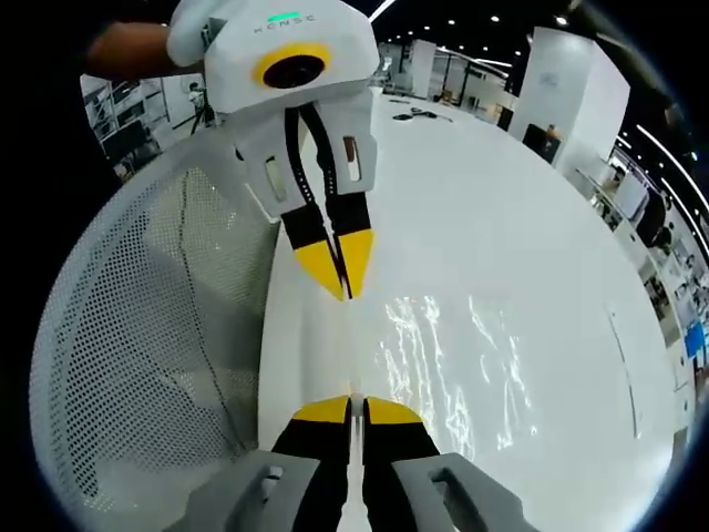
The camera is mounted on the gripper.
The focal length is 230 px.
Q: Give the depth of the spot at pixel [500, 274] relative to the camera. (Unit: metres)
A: 0.261 m
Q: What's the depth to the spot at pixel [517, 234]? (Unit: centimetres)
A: 32.0 cm
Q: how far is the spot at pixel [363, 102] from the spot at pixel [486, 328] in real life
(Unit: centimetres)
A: 22.7 cm
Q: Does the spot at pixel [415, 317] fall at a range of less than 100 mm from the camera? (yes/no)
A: No
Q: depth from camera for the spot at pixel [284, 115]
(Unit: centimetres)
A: 7.9 cm
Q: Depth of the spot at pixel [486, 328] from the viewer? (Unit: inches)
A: 8.4 in
